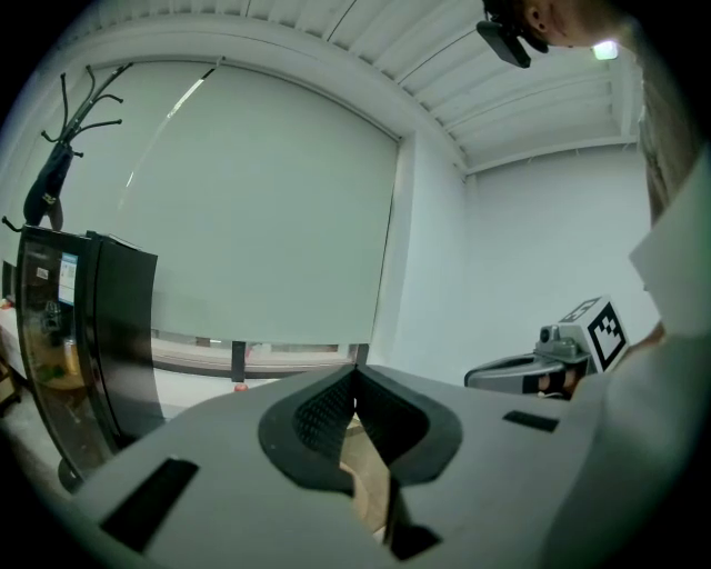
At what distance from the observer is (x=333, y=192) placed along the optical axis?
3.396 feet

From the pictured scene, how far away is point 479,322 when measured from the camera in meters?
1.503

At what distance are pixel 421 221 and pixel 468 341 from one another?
1343 millimetres

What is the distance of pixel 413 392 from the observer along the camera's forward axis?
0.063 m

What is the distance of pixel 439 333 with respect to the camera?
1409mm

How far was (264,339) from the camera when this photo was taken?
854 mm

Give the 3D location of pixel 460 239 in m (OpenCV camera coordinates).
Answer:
(1.109, -0.478, 1.592)

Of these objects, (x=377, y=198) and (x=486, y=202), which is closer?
(x=377, y=198)

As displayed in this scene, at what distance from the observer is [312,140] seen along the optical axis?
0.923 metres

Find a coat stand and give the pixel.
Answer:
(61,157)

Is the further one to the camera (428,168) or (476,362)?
(476,362)

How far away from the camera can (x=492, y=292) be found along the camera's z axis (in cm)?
144.3

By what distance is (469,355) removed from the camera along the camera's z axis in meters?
1.512

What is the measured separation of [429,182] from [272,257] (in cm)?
140.8

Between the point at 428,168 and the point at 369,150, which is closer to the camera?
the point at 369,150

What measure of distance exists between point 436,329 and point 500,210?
1507 mm

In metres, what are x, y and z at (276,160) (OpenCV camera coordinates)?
(-0.485, -0.748, 0.821)

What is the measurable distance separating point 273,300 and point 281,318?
0.112m
